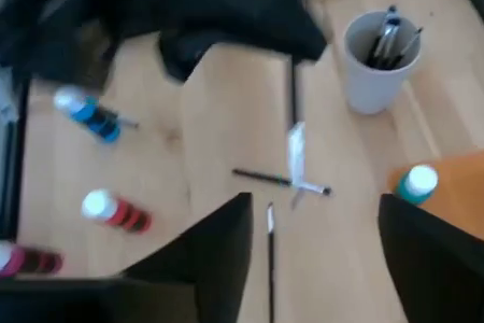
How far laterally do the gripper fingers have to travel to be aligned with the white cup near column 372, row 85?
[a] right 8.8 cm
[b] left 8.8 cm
a

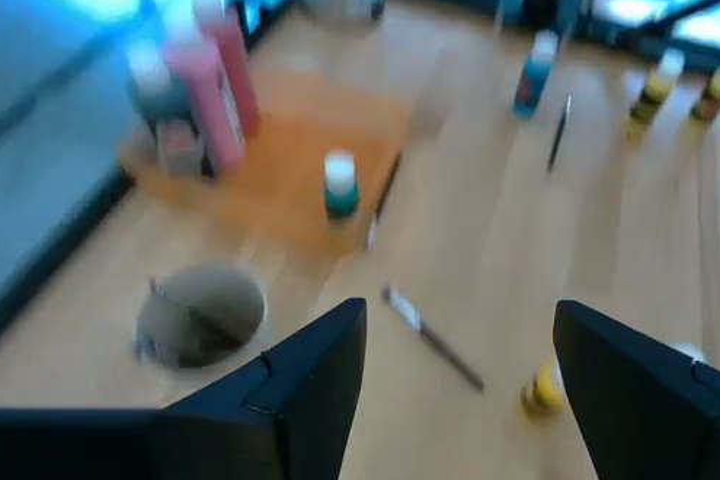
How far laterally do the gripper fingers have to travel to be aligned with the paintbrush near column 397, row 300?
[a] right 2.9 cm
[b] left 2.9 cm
b

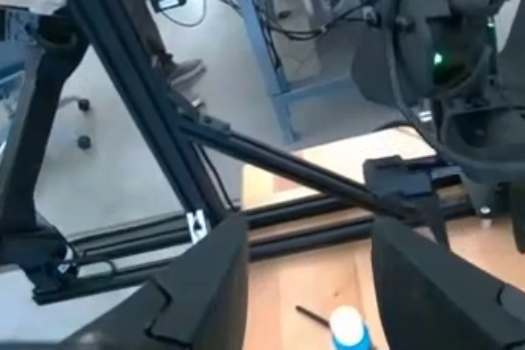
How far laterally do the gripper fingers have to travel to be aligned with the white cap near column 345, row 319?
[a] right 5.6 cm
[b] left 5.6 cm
a

